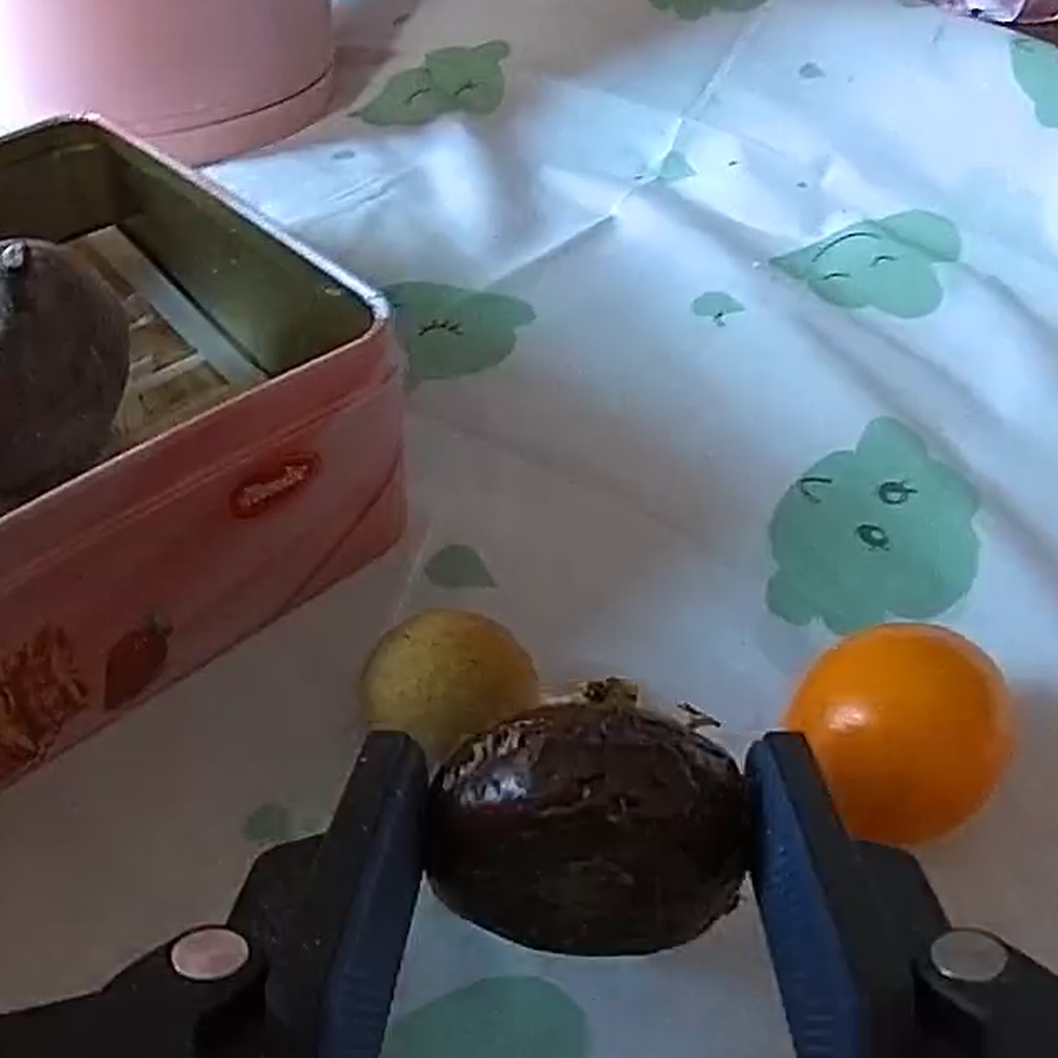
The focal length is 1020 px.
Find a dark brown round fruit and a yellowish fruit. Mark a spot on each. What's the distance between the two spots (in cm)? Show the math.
Dark brown round fruit: at (588, 847), depth: about 10.4 cm
Yellowish fruit: at (449, 676), depth: about 14.8 cm
Offset in the image plane: about 2.3 cm
Depth offset = 14.8 - 10.4 = 4.4 cm
Total distance = sqrt(offset in the image plane^2 + depth offset^2) = sqrt(2.3^2 + 4.4^2) = 5.0 cm
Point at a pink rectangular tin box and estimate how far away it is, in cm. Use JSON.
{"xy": [170, 515], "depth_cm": 14.8}
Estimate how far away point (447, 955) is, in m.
0.135
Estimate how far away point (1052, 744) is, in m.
0.168
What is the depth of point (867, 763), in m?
0.143
